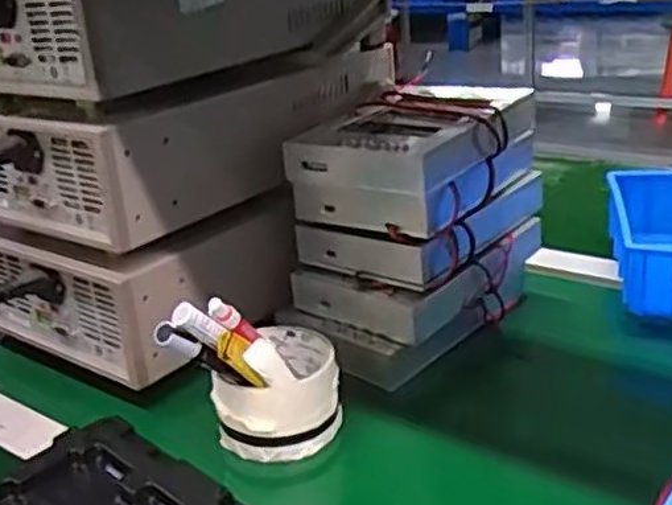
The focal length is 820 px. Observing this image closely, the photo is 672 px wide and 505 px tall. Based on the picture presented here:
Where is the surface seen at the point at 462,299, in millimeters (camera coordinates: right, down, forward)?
(98, 36, 640)

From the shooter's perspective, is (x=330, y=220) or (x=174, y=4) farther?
(x=330, y=220)

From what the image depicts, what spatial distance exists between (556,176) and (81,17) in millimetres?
668

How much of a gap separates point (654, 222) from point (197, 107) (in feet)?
1.571

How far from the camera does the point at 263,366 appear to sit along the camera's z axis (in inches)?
20.25

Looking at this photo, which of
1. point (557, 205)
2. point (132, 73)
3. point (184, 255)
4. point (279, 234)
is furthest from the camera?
point (557, 205)

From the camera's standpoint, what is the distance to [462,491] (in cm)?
66.7

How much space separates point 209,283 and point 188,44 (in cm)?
17.6

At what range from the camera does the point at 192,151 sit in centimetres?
59.1

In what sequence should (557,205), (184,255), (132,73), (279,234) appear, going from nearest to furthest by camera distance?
(132,73), (184,255), (279,234), (557,205)

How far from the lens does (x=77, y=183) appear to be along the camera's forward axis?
0.577 metres

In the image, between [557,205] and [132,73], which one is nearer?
[132,73]

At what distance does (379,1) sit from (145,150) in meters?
0.281

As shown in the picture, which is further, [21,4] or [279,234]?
[279,234]

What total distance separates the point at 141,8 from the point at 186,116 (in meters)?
0.081

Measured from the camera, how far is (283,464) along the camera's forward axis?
54.4 cm

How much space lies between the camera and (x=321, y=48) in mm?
672

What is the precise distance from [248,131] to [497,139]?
0.633 feet

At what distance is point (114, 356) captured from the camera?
0.620 meters

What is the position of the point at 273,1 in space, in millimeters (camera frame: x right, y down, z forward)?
(-48, -192, 625)

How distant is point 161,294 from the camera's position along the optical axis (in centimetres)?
58.3

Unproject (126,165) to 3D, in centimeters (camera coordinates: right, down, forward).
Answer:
(-14.0, -5.8, 54.3)

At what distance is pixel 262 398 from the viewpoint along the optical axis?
1.692 feet
